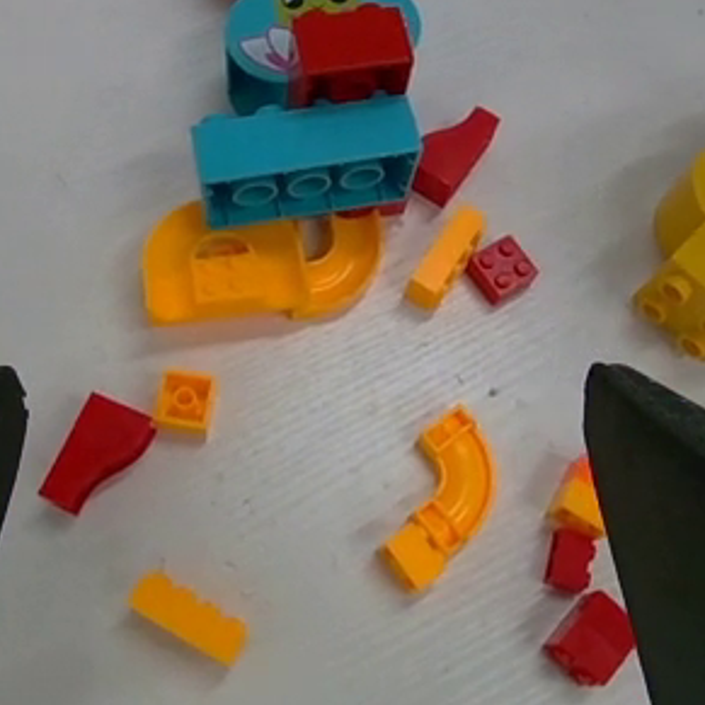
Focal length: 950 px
[request] If the small red block located at (572, 548) were picked up and set down at the small red plastic brick located at (110, 437), which way would it have moved across the image: left or right?
Options: right | left
[reply] left
[request] If the small red plastic brick located at (110, 437) were slid to the small red block located at (572, 548), which way would it move in the image, down or up?
Options: down | up
[reply] down
